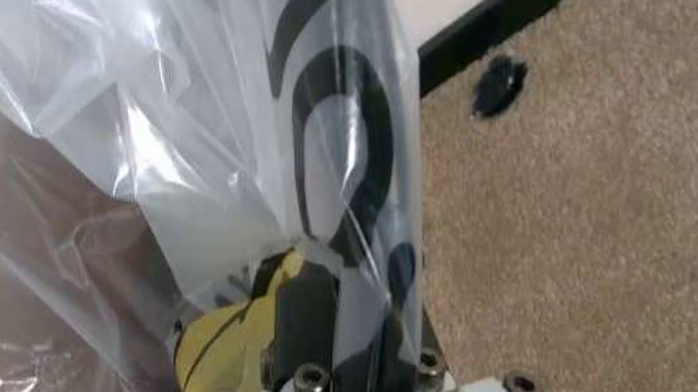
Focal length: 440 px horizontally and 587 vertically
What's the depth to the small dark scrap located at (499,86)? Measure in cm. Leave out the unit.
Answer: 45.4
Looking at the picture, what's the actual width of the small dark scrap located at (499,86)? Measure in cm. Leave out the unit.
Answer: 3.7
